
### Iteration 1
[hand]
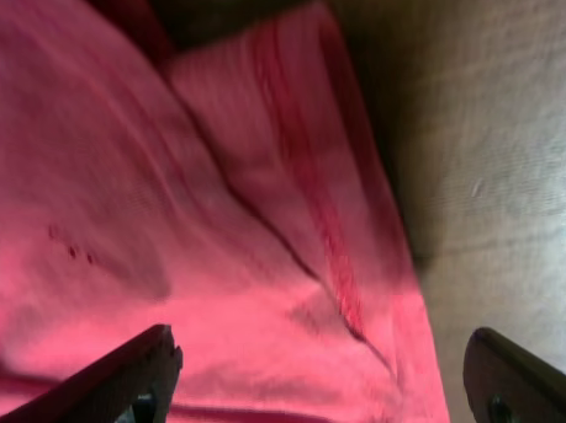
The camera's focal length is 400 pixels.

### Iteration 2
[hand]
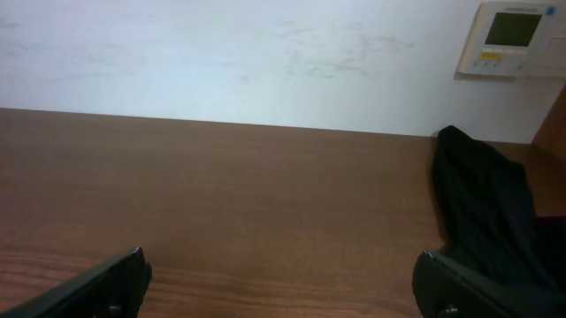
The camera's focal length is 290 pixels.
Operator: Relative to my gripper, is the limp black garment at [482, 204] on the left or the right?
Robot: right
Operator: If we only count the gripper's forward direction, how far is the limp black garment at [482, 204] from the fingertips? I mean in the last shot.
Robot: about 256 mm
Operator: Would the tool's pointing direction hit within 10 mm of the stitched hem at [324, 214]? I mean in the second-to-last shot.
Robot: no
